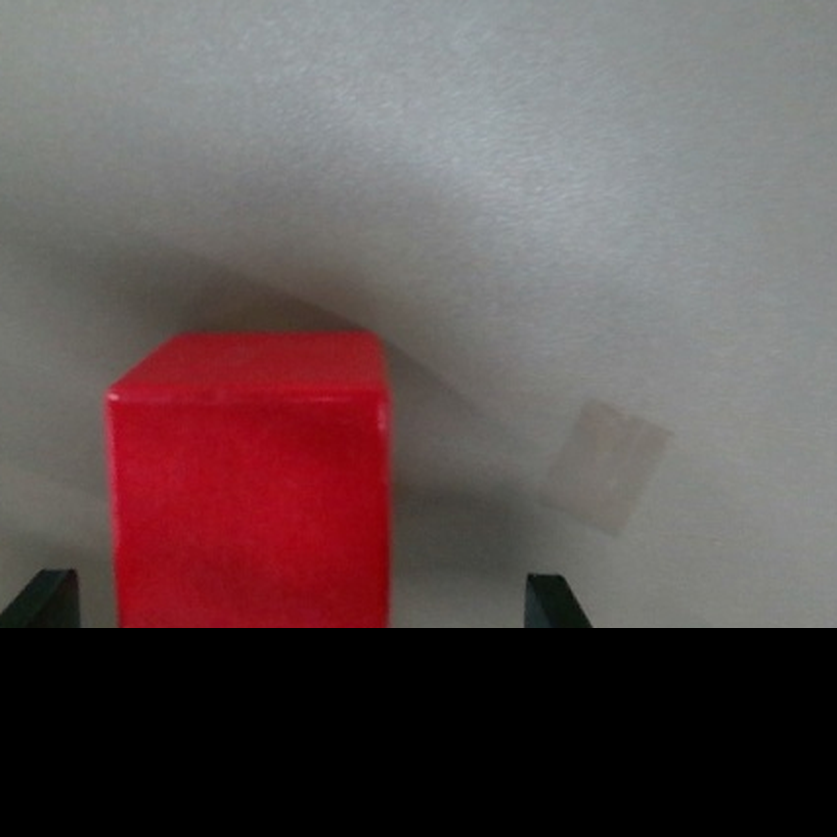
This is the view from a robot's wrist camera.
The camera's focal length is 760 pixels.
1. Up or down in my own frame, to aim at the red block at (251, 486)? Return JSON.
{"value": "up"}
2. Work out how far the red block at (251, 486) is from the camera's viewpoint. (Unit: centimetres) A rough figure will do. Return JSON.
{"value_cm": 13}
